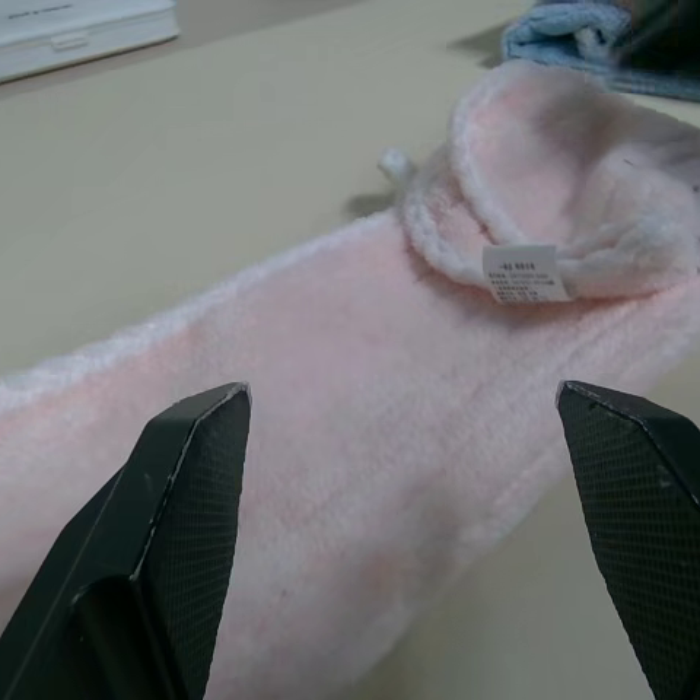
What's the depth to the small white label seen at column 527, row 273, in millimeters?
About 164 millimeters
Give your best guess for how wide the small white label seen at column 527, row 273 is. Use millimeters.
About 22 millimeters
